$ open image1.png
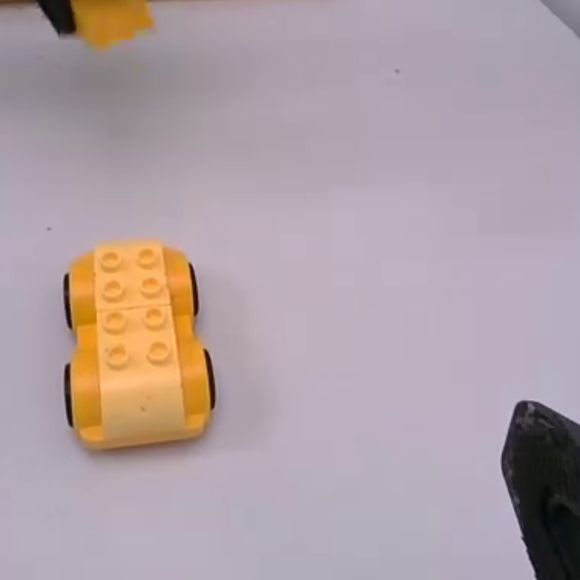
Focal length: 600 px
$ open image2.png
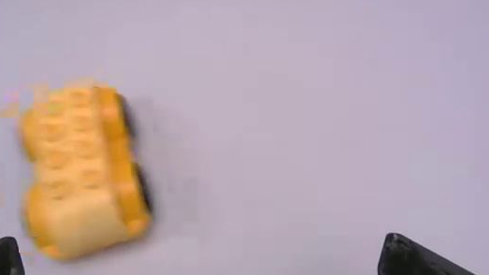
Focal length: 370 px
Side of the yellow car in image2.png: left.
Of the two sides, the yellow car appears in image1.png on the left.
